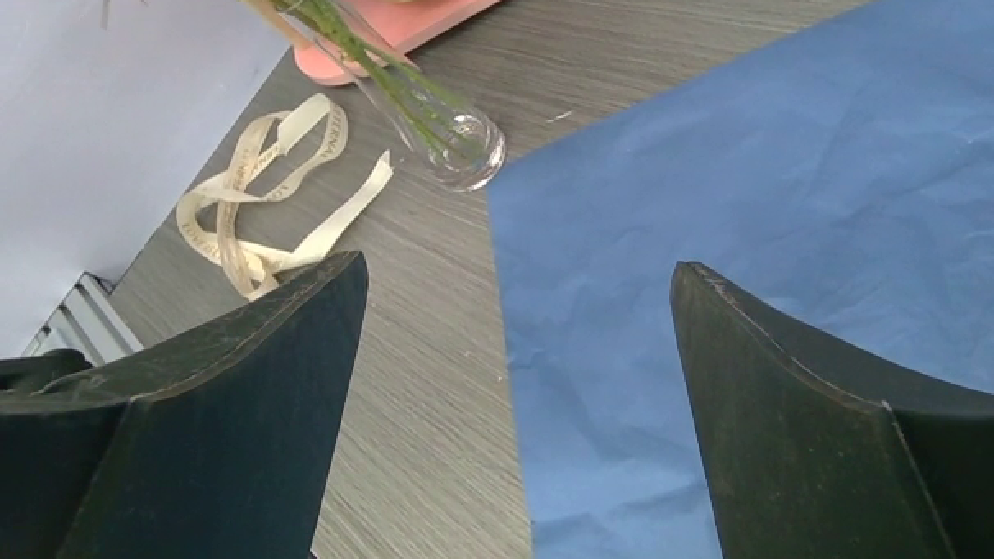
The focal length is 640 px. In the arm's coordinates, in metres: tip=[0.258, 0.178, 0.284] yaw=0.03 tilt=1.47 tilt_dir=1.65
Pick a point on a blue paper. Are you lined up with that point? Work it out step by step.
Blue paper: pixel (855, 169)
Going straight down, the gripper lands at: (743, 470)
Error right in the picture ≈ 0.099 m
Error up in the picture ≈ 0.165 m
Picture right, in the arm's axes = (cos(yaw), sin(yaw)) = (cos(0.03), sin(0.03)) = (1.000, 0.030)
Picture up, in the arm's axes = (-sin(yaw), cos(yaw)) = (-0.030, 1.000)
Move = error right × picture right + error up × picture up = 0.099 × (1.000, 0.030) + 0.165 × (-0.030, 1.000) = (0.094, 0.168) m
New position = tip + move = (0.258, 0.178) + (0.094, 0.168) = (0.352, 0.346) m
Distance to move = √(0.094² + 0.168²) = 0.193 m
Lined up (within 0.02 m)? 0.193 ≥ 0.02, so no
